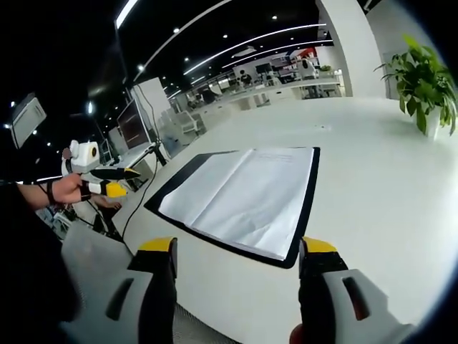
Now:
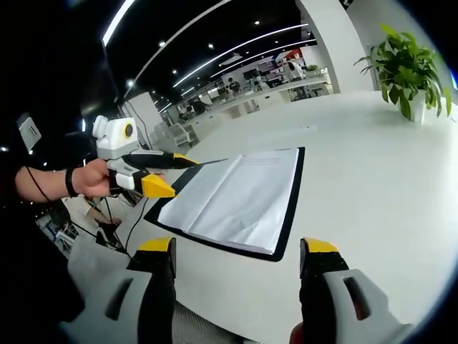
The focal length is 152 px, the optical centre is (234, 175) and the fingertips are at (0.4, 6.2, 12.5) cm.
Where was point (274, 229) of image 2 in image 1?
[287, 234]
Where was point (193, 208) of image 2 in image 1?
[198, 201]
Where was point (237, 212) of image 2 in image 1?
[246, 210]
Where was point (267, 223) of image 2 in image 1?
[279, 226]
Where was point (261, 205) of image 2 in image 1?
[273, 206]
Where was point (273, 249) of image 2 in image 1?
[285, 255]
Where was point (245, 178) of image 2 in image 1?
[256, 174]
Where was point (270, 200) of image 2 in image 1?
[283, 201]
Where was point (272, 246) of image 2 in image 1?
[283, 252]
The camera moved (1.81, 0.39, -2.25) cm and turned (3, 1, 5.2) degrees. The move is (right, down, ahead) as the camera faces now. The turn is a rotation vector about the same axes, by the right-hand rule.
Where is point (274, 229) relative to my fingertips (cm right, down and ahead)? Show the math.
In image 1: (287, 234)
Lens distortion: too large to triangulate
Estimated depth ≈ 21.7 cm
Right of the camera ≈ 6.1 cm
Down from the camera ≈ 8.3 cm
From the fingertips = (right, down, depth) - fingertips = (6.1, 8.3, 21.7) - (0.4, 6.2, 12.5) = (5.7, 2.1, 9.2) cm
Between the fingers? no
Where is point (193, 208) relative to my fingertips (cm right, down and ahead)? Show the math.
In image 1: (198, 201)
Lens distortion: small
With the camera's turn undone = (198, 201) rotated by (-3, -1, -5.2) degrees = (198, 213)
Disparity in x = 198 - 193 = 5 px, too small to triangulate
Estimated depth ≈ 36.7 cm
Right of the camera ≈ -10.4 cm
Down from the camera ≈ 8.3 cm
From the fingertips = (right, down, depth) - fingertips = (-10.4, 8.3, 36.7) - (0.4, 6.2, 12.5) = (-10.8, 2.1, 24.2) cm
Between the fingers? no
